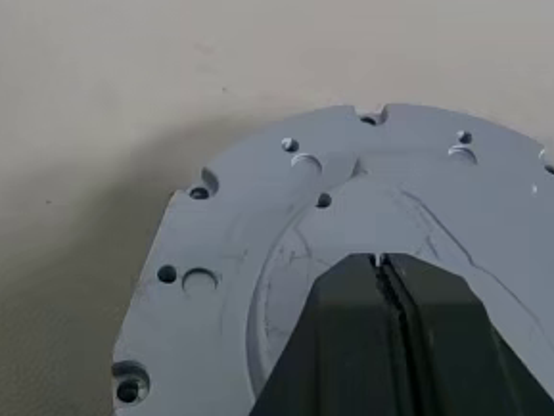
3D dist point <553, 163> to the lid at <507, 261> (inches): 1.1
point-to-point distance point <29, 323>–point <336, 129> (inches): 2.5
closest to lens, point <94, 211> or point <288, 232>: point <288, 232>
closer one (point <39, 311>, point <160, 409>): point <160, 409>
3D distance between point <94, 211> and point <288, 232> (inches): 2.1
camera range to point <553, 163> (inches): 5.4
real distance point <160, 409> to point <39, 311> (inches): 1.9
